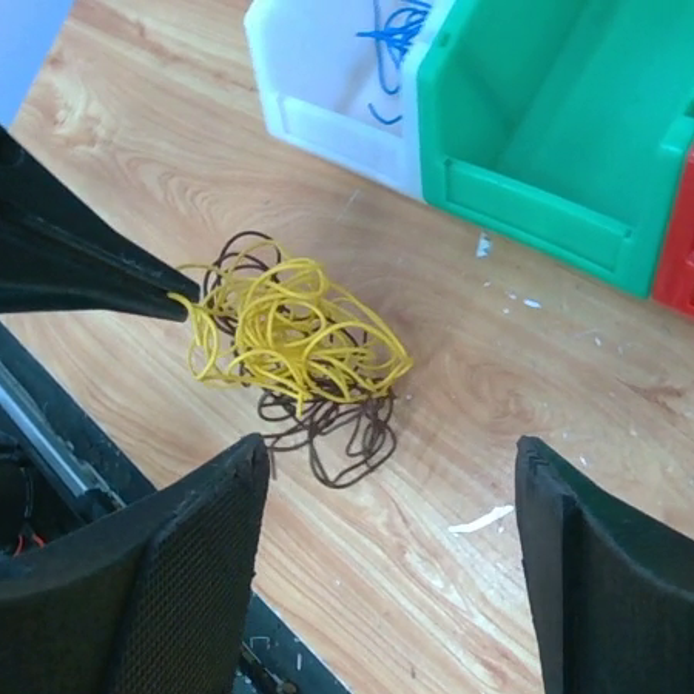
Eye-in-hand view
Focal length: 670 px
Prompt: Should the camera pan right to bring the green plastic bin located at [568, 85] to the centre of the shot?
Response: yes

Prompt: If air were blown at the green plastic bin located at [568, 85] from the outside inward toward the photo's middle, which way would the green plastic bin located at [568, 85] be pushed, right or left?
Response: left

